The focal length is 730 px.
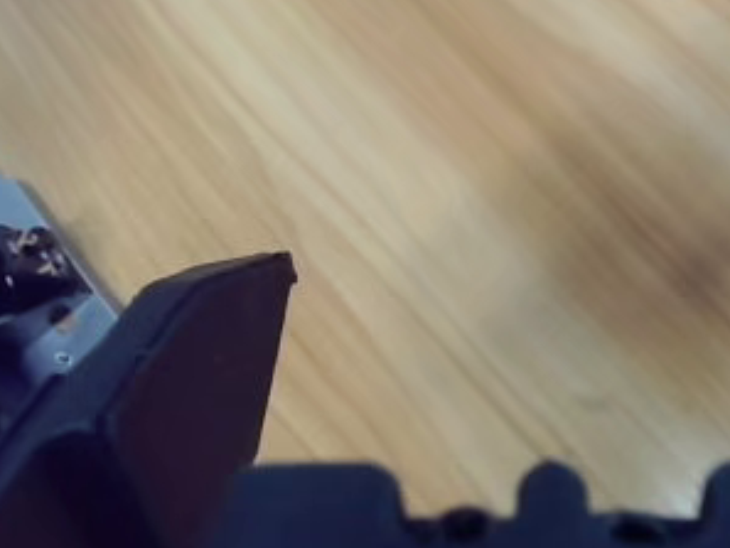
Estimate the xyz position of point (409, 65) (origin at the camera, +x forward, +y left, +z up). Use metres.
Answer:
(0.304, -0.018, 0.085)

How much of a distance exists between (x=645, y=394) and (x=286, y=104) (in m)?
0.186

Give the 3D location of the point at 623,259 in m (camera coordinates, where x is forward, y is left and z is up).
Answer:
(0.261, -0.095, 0.006)

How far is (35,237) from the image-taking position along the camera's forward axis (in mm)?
315

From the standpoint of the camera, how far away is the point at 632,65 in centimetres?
27.2

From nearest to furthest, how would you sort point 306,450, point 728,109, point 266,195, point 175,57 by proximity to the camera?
point 728,109, point 306,450, point 266,195, point 175,57

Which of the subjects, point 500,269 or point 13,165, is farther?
point 13,165

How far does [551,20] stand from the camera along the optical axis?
0.287 metres

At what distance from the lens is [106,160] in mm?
342

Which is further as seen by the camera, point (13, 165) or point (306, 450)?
point (13, 165)

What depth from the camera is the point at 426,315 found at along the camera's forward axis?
0.283 m

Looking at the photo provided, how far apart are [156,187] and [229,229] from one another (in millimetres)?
38

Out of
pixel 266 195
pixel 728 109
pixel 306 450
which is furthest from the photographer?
pixel 266 195

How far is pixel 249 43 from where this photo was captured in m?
0.330

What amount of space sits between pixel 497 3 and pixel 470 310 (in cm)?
12.6

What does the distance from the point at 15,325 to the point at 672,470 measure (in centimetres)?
25.2

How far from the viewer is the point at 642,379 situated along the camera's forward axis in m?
0.250

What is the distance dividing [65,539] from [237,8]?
0.953 feet

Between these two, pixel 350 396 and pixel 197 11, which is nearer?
pixel 350 396

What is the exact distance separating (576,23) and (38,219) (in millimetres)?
232

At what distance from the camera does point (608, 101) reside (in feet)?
0.895

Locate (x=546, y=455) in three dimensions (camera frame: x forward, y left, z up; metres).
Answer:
(0.258, -0.065, -0.067)

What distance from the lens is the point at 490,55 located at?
293mm
